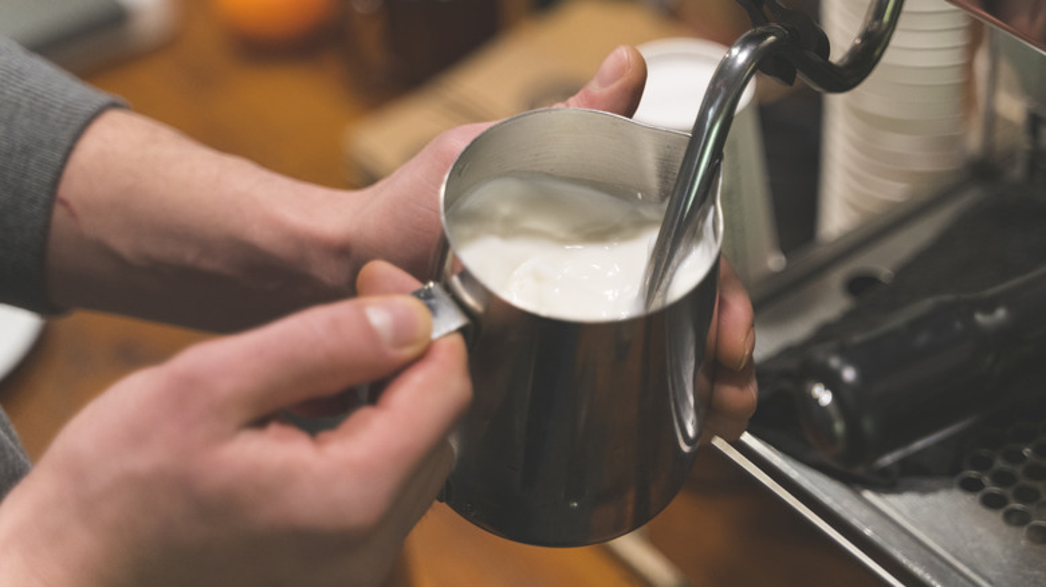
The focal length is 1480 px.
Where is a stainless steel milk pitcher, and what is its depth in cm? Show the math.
Location: (577, 378)
Opposite edges: (573, 543), (581, 113)
Size in the image = √((581 − 573)² + (543 − 113)²) = 430 px
True size ≈ 12.3 cm
Depth = focal length × true size / size in the image = 1480 × 12.3 / 430 = 42.3 cm
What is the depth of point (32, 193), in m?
0.594
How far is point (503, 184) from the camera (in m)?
0.462
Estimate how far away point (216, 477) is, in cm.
39.0
